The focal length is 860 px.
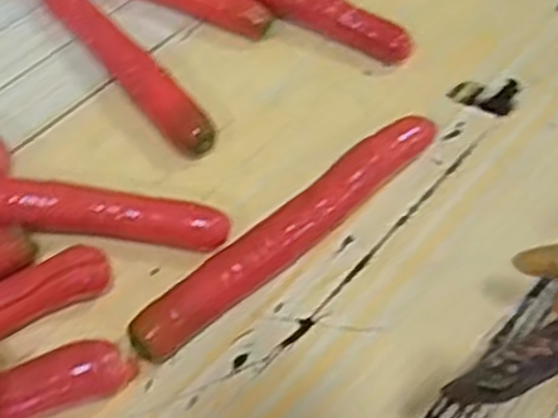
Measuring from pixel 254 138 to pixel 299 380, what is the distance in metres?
0.19

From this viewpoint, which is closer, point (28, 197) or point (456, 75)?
point (28, 197)

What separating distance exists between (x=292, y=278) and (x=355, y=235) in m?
0.06

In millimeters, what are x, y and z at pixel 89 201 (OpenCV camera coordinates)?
(-127, -5, 570)

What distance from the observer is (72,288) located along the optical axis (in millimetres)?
542

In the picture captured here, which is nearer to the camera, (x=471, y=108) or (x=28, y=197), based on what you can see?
(x=28, y=197)

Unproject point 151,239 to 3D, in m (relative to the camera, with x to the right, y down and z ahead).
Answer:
(-0.086, 0.020, 0.577)

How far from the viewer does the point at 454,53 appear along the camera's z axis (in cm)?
70.1

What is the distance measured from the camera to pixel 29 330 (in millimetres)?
547

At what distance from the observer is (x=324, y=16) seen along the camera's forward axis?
69.8 centimetres

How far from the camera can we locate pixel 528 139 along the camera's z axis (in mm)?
666

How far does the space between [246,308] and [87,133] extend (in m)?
0.18

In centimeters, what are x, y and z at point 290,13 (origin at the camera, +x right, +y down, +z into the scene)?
(1.0, -16.3, 70.2)

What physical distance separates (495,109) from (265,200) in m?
0.20

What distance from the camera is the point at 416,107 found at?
2.236ft

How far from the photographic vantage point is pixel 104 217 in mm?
571

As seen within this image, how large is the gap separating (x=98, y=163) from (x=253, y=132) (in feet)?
0.39

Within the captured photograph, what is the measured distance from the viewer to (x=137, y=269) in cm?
57.5

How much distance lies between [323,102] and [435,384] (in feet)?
0.76

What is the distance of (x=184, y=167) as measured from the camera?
2.054ft
